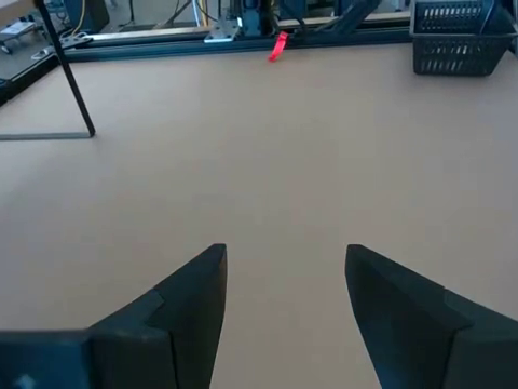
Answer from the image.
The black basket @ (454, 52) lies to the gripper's right.
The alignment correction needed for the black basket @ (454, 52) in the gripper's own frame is 223 millimeters to the right and 78 millimeters up.
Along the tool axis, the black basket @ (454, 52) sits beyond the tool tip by 345 millimeters.
